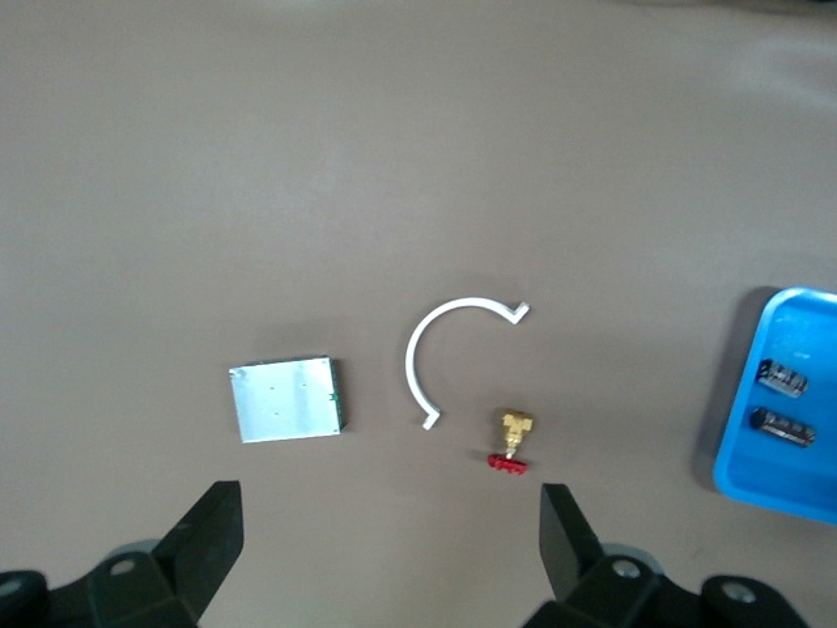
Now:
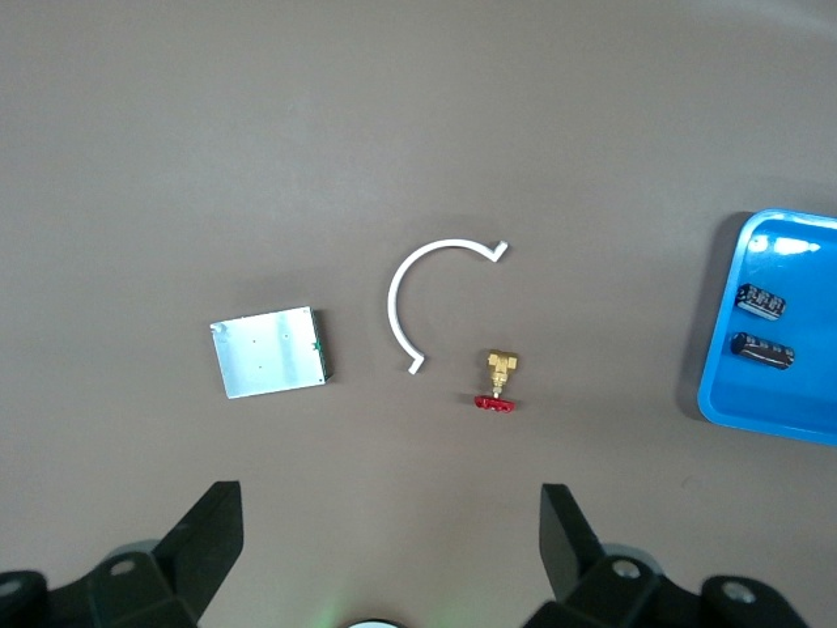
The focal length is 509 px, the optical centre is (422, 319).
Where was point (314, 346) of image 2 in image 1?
[331, 396]
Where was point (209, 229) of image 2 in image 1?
[235, 274]
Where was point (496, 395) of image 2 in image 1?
[509, 456]
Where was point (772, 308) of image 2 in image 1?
[794, 385]
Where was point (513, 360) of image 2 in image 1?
[528, 421]
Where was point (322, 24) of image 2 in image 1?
[357, 82]
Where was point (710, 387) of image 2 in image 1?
[727, 462]
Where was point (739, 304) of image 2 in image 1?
[760, 379]
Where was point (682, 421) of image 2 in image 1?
[696, 493]
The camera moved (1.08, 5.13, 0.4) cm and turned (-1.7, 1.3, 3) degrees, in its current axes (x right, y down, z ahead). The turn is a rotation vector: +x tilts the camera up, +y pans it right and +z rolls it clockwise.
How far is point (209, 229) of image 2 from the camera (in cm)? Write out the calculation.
Match in image 1: (235, 274)
Lens distortion: small
With the camera's turn undone = (235, 274) rotated by (1.7, -1.3, -3) degrees = (219, 269)
Shift in y = 269 - 229 = 40 px
Pixels from centre = 269 - 319 = -50 px
Depth = (focal length * move down - pixels from centre * move ahead) / shift = (509 * 5.13 - (-50) * 0.4) / 40 = (2611.17 - (-20)) / 40 = 2631.17 / 40 = 65.8 cm
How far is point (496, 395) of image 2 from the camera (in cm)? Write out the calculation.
Match in image 1: (509, 456)
Lens distortion: small
With the camera's turn undone = (509, 456) rotated by (1.7, -1.3, -3) degrees = (503, 435)
Shift in y = 435 - 395 = 40 px
Pixels from centre = 435 - 319 = 116 px
Depth = (focal length * move down - pixels from centre * move ahead) / shift = (509 * 5.13 - 116 * 0.4) / 40 = (2611.17 - 46.4) / 40 = 2564.77 / 40 = 64.1 cm
